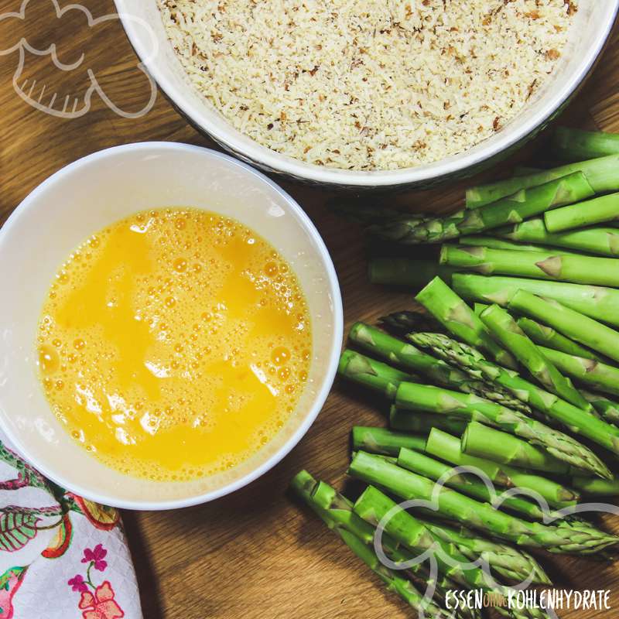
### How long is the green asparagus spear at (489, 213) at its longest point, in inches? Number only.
3.6

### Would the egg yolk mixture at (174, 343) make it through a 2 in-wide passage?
no

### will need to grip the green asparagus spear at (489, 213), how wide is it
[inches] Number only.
0.4

